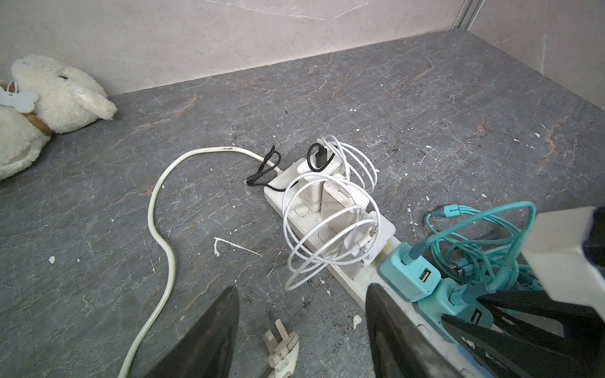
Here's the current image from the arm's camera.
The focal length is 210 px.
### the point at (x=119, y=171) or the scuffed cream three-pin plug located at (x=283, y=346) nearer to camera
scuffed cream three-pin plug located at (x=283, y=346)

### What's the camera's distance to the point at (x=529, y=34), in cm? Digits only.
53.4

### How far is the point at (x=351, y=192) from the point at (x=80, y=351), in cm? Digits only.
31.5

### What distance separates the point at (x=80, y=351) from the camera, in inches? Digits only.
8.5

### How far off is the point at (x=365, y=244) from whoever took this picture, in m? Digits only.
0.190

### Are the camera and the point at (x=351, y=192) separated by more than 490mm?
Nope

